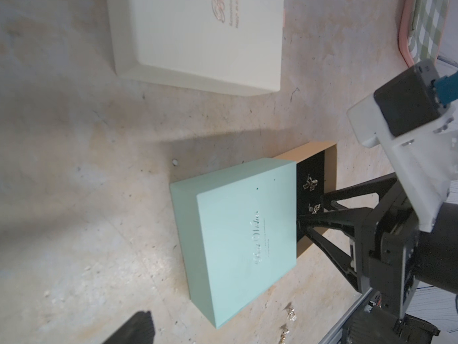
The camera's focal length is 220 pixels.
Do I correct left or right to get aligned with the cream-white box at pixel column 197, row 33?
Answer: Left.
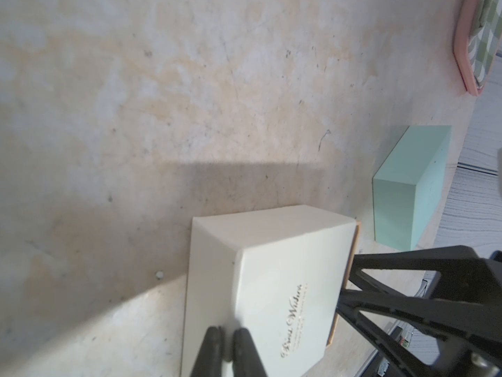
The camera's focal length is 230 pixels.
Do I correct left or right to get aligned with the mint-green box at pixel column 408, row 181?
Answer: Right.
